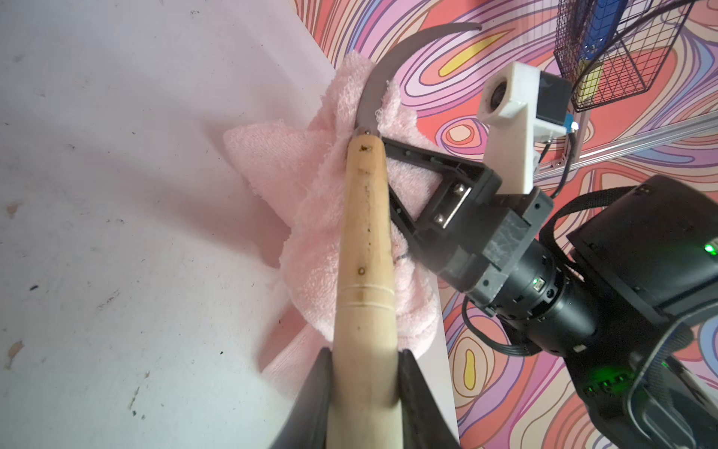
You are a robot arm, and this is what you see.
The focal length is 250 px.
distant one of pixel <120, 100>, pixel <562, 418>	Pixel <562, 418>.
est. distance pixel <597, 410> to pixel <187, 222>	30.6 cm.
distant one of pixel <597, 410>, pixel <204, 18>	Pixel <204, 18>.
